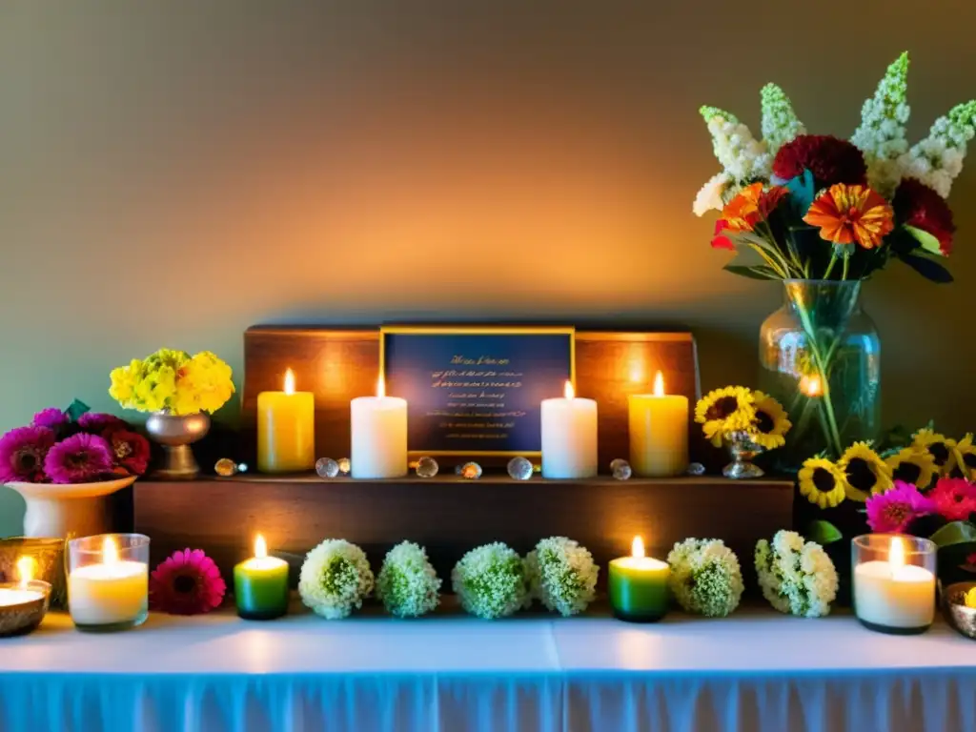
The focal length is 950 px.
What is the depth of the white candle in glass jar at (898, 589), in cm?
135.4
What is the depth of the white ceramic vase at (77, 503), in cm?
154.6
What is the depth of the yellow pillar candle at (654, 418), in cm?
157.8
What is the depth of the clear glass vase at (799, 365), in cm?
156.6
